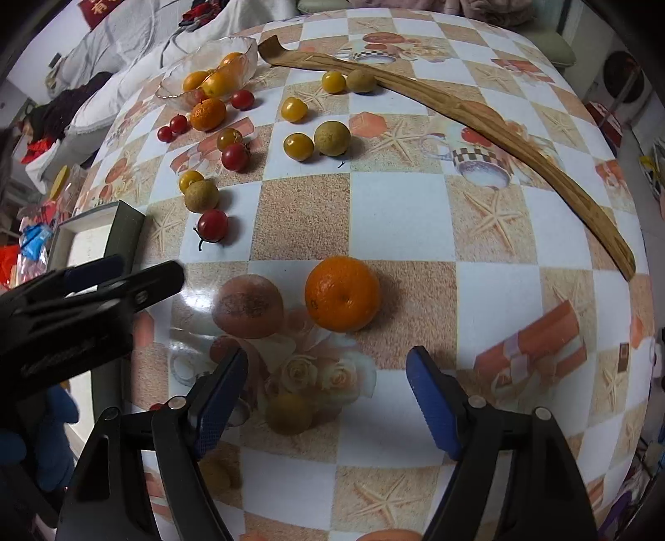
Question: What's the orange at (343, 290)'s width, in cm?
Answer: 3.7 centimetres

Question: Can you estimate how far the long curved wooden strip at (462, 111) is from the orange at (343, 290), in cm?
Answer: 18.0 centimetres

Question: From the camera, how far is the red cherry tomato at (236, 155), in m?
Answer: 0.167 metres

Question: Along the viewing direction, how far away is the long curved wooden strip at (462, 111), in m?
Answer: 0.151 metres

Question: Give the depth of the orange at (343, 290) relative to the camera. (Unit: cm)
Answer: 11.8 centimetres

